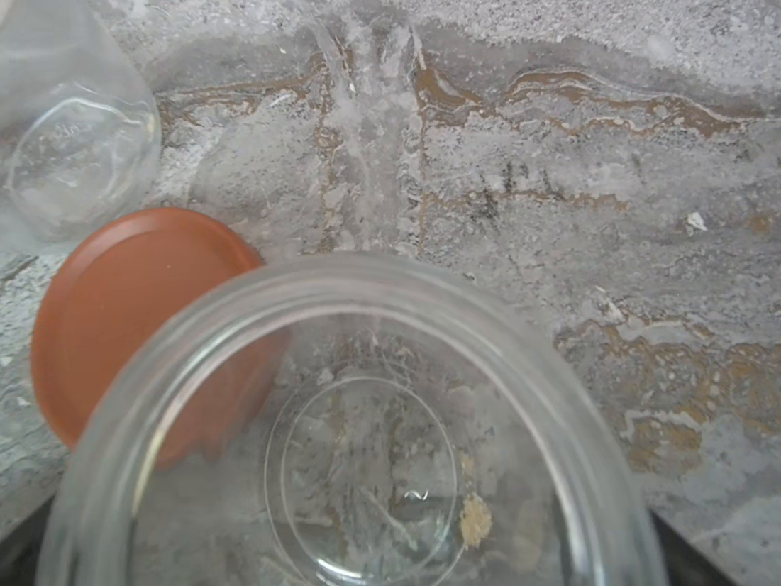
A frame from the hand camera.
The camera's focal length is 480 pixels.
[request] If the arm jogs its gripper a bit to the right in the camera image, does that move it toward or away from the terracotta lid?
[1] away from
[2] toward
[reply] [1] away from
[request] If this photo were rotated 180 degrees, which side would the terracotta lid be on, right or left?
[1] right
[2] left
[reply] [1] right
[request] After rotating the image 180 degrees, would the terracotta lid be shown lower than the jar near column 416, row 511?
[1] no
[2] yes
[reply] [2] yes
[request] Treated as a south-up map, would the terracotta lid lie to the south of the jar?
[1] yes
[2] no
[reply] [1] yes
